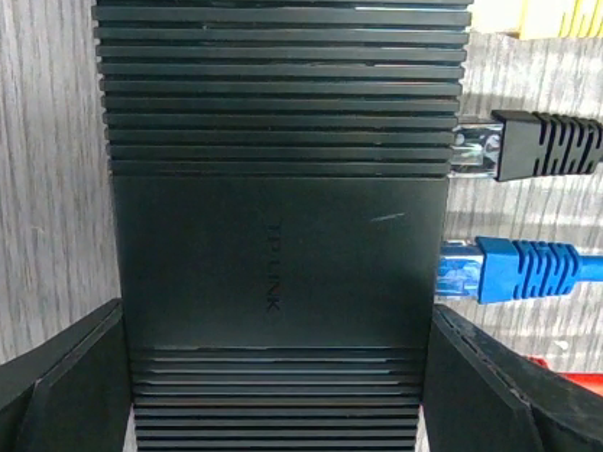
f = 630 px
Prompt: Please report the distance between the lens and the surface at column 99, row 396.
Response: 4.4 in

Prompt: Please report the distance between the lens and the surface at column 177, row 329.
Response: 5.1 in

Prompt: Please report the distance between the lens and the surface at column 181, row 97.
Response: 4.4 in

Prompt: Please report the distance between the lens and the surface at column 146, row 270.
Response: 4.9 in

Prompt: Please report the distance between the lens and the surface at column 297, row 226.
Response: 4.8 in

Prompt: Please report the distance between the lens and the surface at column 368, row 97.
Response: 4.5 in

